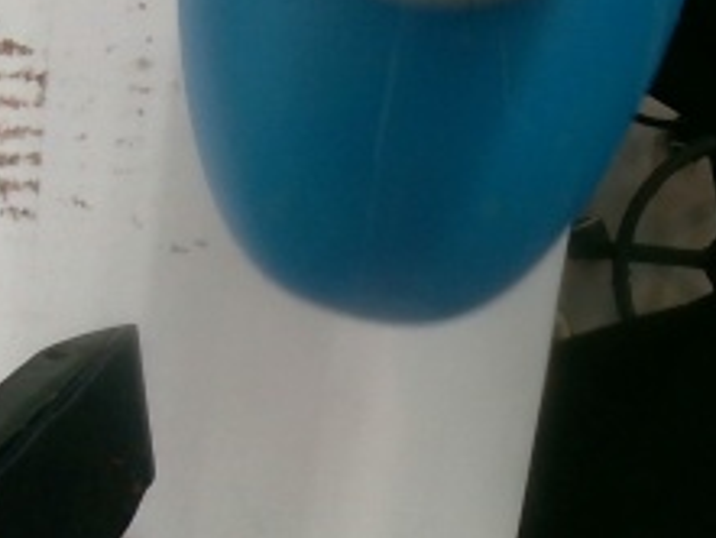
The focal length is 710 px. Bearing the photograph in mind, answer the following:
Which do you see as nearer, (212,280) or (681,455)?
(212,280)

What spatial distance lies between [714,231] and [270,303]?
104.3cm

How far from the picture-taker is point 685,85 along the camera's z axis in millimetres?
585

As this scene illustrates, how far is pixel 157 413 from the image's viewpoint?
40.6 cm

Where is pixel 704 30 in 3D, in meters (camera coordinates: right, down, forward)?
(0.269, -0.184, 0.546)

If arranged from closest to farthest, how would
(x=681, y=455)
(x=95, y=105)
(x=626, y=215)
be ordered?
(x=95, y=105) → (x=681, y=455) → (x=626, y=215)

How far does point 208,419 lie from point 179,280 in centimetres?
8.2

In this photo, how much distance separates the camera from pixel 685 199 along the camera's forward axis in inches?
47.13

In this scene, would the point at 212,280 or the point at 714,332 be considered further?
the point at 714,332

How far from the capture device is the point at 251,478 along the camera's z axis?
0.41 metres

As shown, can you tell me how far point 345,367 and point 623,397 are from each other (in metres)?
0.28

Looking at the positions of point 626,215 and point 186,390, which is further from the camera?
point 626,215

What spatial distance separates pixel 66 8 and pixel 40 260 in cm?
14.1

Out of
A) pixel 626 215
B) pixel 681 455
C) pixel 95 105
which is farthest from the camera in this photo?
pixel 626 215

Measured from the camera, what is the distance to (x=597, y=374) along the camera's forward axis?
59.0 cm

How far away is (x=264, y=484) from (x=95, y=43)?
26.7cm

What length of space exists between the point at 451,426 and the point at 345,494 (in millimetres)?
75

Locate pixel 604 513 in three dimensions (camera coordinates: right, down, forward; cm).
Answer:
(20.6, 20.5, 57.0)

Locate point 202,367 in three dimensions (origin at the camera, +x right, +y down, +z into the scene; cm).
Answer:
(-8.9, 5.7, 40.6)

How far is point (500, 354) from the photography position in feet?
1.35

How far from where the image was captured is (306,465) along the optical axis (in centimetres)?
40.8

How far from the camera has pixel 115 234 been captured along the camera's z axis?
16.12 inches

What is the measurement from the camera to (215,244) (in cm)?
40.8
